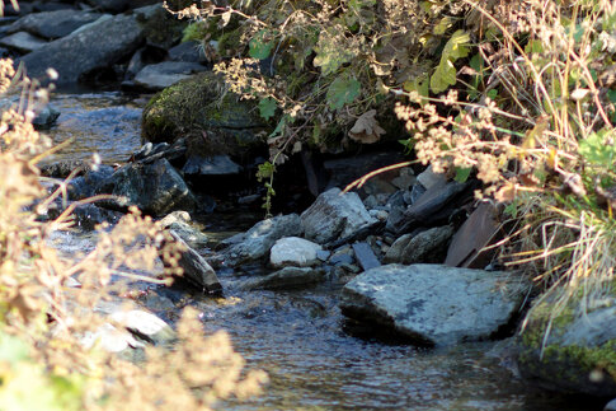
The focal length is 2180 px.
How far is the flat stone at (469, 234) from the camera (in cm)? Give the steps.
Opposite edges: (499, 206), (452, 267)
Real span ≈ 38.8 cm
Span in the image = √((499 − 452)² + (267 − 206)²) = 77 px
Distance from the camera = focal length × real span / span in the image = 2180 × 38.8 / 77 = 1098.5 cm
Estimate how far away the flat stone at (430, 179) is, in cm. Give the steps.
Opposite edges: (423, 190), (444, 173)
Real span ≈ 15.5 cm
Span in the image = √((444 − 423)² + (190 − 173)²) = 27 px
Distance from the camera = focal length × real span / span in the image = 2180 × 15.5 / 27 = 1251.5 cm
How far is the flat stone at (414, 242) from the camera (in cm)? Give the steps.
Opposite edges: (385, 253), (448, 242)
Real span ≈ 35.5 cm
Span in the image = √((448 − 385)² + (253 − 242)²) = 64 px
Distance from the camera = focal length × real span / span in the image = 2180 × 35.5 / 64 = 1209.2 cm
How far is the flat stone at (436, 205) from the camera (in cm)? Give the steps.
Opposite edges: (406, 224), (461, 182)
Real span ≈ 39.4 cm
Span in the image = √((461 − 406)² + (224 − 182)²) = 69 px
Distance from the camera = focal length × real span / span in the image = 2180 × 39.4 / 69 = 1244.8 cm
